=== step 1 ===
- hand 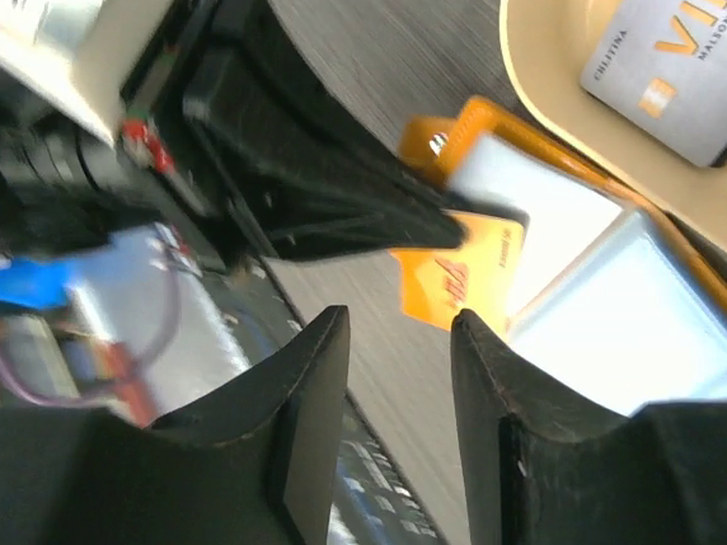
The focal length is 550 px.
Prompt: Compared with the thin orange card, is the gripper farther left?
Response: yep

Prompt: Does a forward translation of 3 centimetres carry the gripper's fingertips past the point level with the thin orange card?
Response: nope

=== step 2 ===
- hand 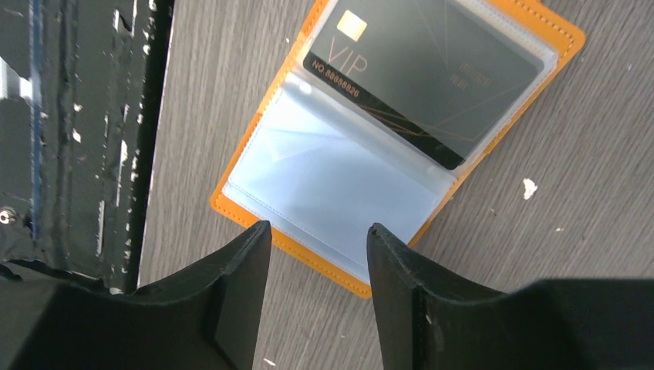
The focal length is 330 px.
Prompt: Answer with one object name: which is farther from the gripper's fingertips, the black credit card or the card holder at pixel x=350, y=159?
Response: black credit card

